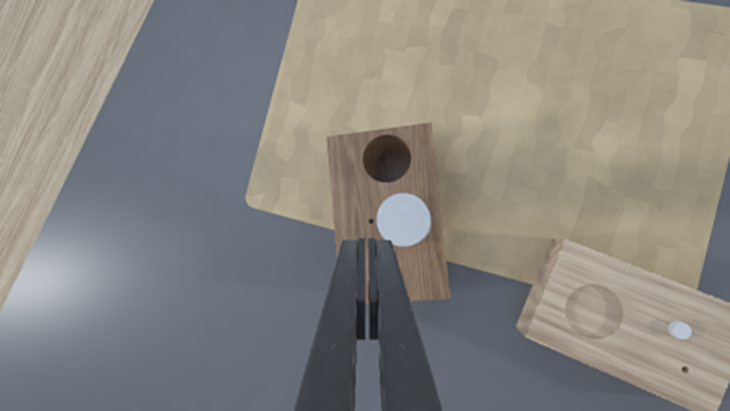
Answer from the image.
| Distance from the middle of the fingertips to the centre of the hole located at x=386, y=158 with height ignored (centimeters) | 7 |
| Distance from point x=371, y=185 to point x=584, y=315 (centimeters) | 21 |
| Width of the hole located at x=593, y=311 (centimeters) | 4 |
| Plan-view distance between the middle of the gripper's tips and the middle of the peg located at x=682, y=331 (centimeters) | 22 |
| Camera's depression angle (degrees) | 79 |
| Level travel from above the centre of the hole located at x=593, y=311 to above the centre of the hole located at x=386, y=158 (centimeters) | 21 |
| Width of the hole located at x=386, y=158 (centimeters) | 4 |
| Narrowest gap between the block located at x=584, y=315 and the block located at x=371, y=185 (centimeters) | 7 |
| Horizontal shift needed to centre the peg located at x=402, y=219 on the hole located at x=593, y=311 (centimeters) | 17 |
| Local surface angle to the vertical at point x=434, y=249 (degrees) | 90 |
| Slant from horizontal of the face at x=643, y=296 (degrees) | 0 |
